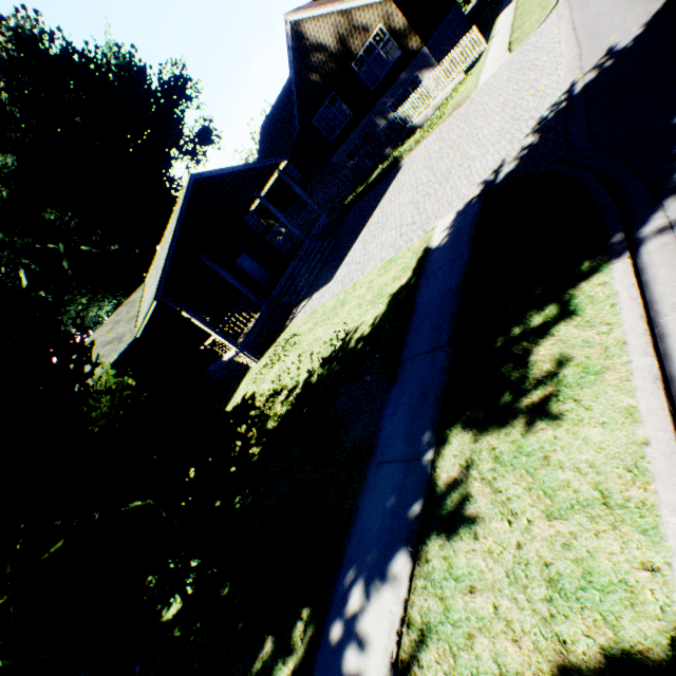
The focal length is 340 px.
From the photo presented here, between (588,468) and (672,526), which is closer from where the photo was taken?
(672,526)

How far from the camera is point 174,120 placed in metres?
33.4

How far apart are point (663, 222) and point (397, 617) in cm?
487

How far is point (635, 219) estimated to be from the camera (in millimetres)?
3967

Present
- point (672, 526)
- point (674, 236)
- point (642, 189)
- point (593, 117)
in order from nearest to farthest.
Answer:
point (672, 526) < point (674, 236) < point (642, 189) < point (593, 117)

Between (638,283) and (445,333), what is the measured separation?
2.34 meters

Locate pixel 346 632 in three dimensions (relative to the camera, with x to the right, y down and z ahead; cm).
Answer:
(9, 296, 341)

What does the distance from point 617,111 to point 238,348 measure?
12641 mm

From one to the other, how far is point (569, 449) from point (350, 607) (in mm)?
2724

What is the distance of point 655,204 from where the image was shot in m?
3.88

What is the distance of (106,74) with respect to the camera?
1107 inches

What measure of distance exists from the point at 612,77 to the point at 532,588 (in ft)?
28.0

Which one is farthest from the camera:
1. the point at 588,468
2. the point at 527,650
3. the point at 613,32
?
the point at 613,32

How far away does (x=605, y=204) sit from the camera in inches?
169

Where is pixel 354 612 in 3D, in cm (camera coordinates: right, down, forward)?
(17, 282, 348)

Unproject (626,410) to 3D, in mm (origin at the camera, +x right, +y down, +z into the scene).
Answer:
(2325, 582, 2721)

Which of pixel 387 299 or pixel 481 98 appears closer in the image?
pixel 387 299

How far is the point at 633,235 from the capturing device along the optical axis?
385 cm

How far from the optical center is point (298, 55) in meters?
23.8

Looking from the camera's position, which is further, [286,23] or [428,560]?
[286,23]

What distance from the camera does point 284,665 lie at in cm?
387

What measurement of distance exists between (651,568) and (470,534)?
1.27 meters

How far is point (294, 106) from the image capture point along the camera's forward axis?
2606 centimetres
